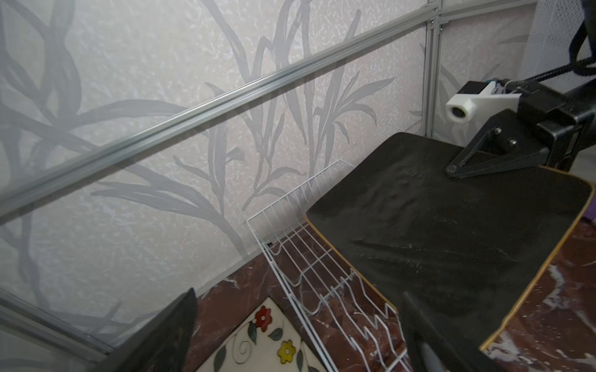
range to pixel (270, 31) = 46.0 cm
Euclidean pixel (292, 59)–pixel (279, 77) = 7.2 cm
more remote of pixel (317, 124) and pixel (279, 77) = pixel (317, 124)
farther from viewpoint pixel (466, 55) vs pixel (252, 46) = pixel (466, 55)
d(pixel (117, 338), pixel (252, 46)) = 74.4 cm
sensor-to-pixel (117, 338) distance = 53.4 cm
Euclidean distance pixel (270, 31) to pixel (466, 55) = 59.9 cm
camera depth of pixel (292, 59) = 50.3 cm
